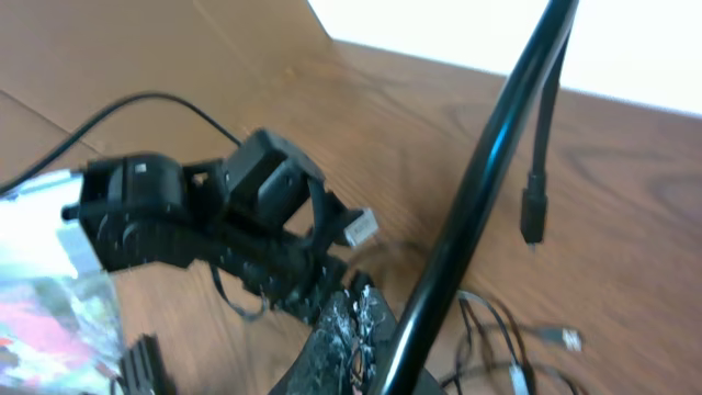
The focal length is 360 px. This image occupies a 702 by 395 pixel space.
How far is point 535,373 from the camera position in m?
0.34

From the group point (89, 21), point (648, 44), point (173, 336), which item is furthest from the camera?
point (89, 21)

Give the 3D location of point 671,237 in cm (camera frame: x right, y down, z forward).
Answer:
(32.3, 4.1, 35.1)

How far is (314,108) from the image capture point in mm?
800

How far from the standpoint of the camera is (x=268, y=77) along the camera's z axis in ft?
3.01

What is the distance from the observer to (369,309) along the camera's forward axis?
8.1 cm

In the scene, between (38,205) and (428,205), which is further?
(428,205)

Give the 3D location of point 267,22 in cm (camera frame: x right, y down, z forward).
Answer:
(-19.6, -42.1, 85.9)

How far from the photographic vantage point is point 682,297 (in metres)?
0.32

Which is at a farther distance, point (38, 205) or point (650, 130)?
point (650, 130)

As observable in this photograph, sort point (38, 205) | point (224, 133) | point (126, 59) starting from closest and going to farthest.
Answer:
point (38, 205)
point (126, 59)
point (224, 133)

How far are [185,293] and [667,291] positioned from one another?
69.8 centimetres

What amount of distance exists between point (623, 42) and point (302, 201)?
0.40 meters

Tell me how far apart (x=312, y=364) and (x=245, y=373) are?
51.9 centimetres

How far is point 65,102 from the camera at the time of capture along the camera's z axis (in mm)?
711

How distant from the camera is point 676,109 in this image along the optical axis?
0.41 meters

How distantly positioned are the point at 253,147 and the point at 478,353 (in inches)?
12.36

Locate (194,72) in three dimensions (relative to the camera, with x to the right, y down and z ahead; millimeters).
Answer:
(-353, -284, 818)

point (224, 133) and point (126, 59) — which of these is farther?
point (224, 133)

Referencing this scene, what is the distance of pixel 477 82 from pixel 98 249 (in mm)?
576

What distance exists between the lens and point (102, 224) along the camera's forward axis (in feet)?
0.72

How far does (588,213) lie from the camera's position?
1.317 ft

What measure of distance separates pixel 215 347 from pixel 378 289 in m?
0.29
